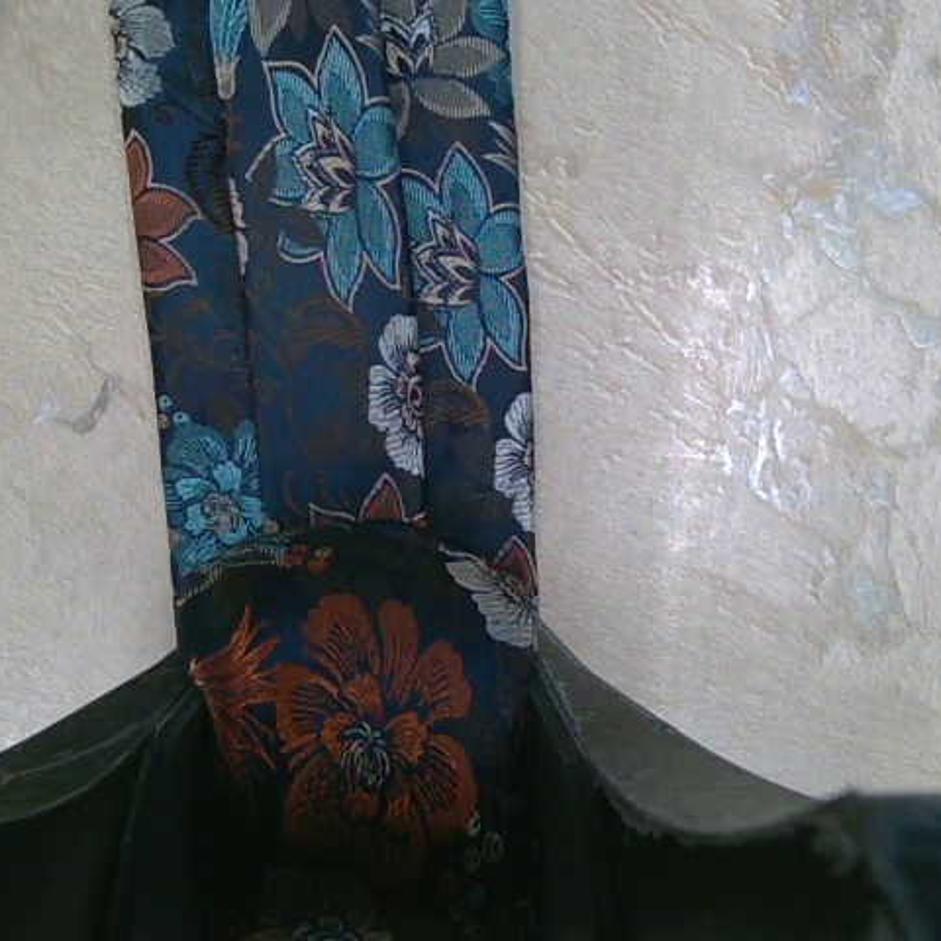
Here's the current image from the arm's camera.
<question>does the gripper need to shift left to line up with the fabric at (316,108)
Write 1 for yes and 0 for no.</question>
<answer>1</answer>
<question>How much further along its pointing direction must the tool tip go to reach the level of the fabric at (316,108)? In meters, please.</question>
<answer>0.064</answer>
